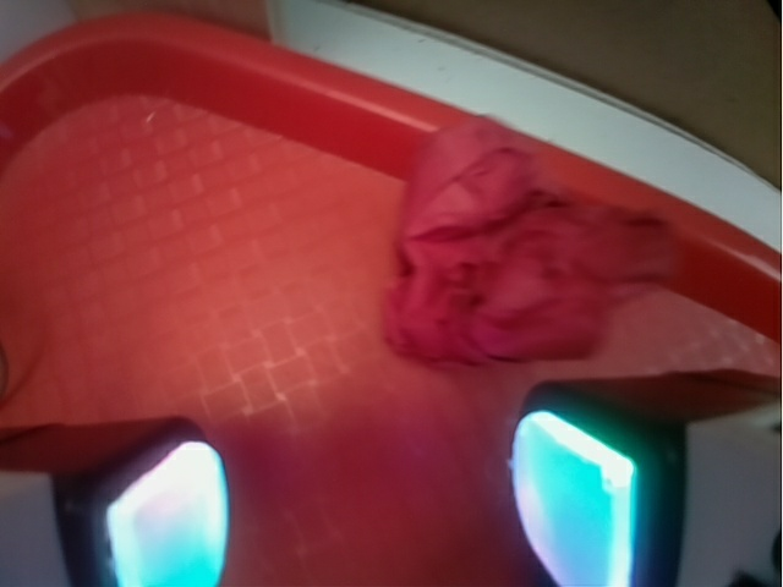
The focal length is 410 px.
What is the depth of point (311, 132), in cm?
11.1
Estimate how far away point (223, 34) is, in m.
0.105
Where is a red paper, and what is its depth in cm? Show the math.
Location: (515, 269)
Opposite edges: (401, 229), (666, 276)
Apparent span = √((666 − 401)² + (276 − 229)²) = 269 px
Real span ≈ 4.8 cm
Distance from the camera = focal length × real span ÷ apparent span = 410 × 4.8 ÷ 269 = 7.3 cm
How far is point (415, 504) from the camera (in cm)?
9.4
